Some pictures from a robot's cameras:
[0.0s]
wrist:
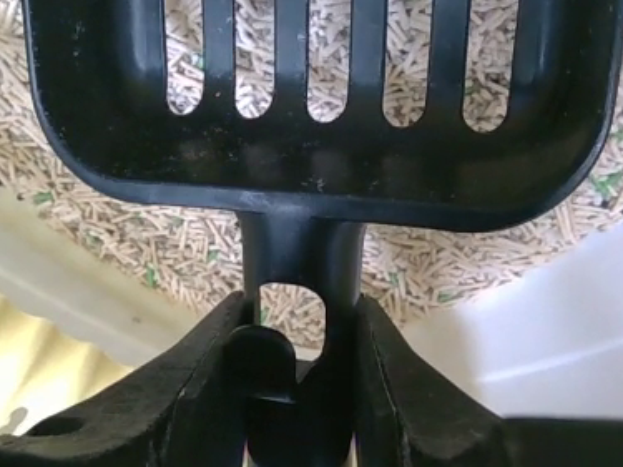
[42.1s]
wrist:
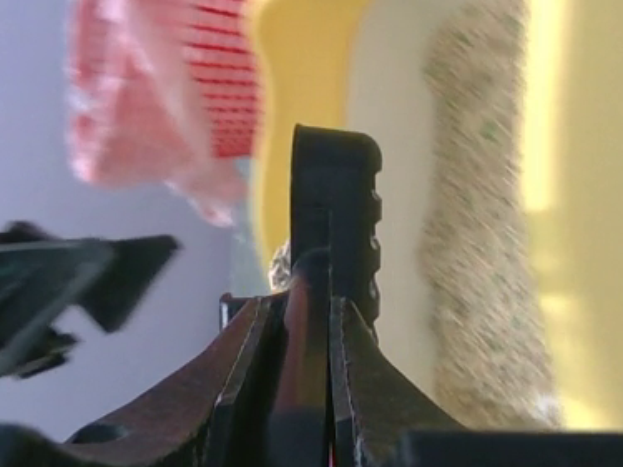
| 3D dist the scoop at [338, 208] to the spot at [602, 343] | 9 centimeters. |
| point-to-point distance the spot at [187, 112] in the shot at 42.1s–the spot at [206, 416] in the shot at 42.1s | 32 centimeters. |
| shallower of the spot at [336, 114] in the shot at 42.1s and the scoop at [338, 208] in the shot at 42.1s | The scoop at [338, 208] in the shot at 42.1s. |
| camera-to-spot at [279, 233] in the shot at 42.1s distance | 40 centimeters. |
